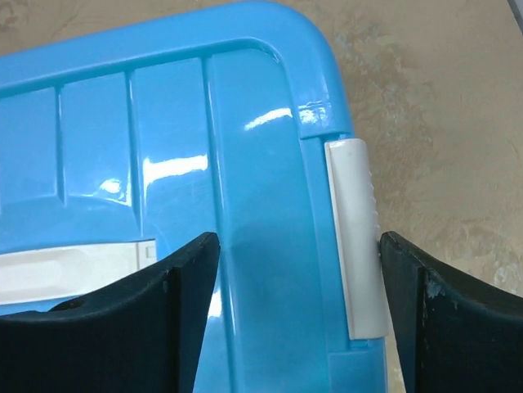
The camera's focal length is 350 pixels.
### Would turning the camera right swing it away from or toward the glossy blue plastic lid?
(A) away from
(B) toward
(A)

### Moving a pointer rightward across the image, is the white plastic latch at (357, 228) reached after the glossy blue plastic lid?
(A) no
(B) yes
(B)

### For a narrow frame that holds only half the photo, right or left, which half should go in so the white plastic latch is included?
(A) right
(B) left
(A)

